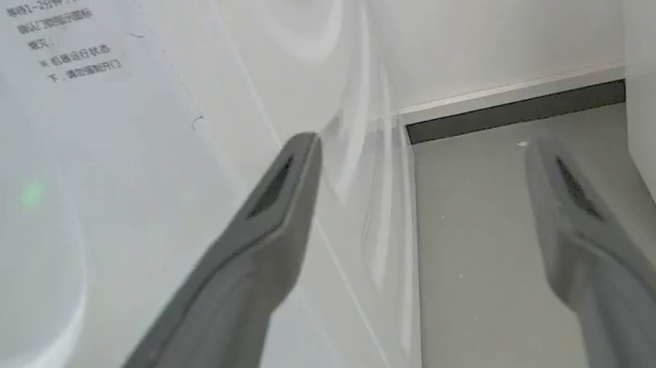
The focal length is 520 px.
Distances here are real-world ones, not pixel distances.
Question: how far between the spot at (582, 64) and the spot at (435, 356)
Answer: Approximately 18.4 in.

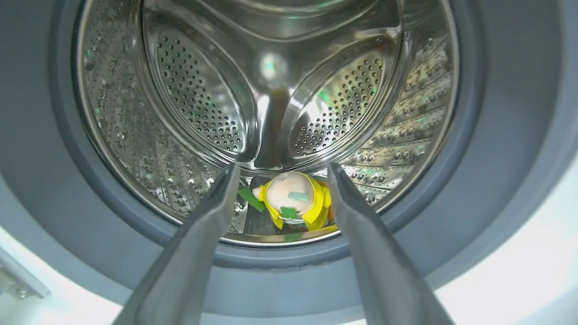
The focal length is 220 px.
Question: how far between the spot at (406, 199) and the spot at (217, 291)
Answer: Approximately 8.0 in.

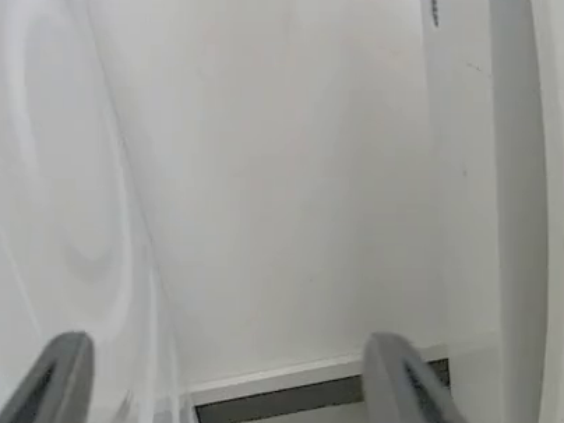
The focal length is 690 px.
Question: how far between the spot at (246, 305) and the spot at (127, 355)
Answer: Approximately 13.5 in.

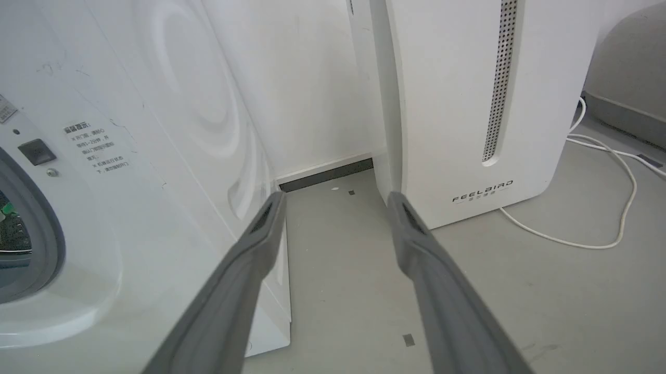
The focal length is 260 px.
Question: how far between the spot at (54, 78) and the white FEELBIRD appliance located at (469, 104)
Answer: Approximately 20.0 in.

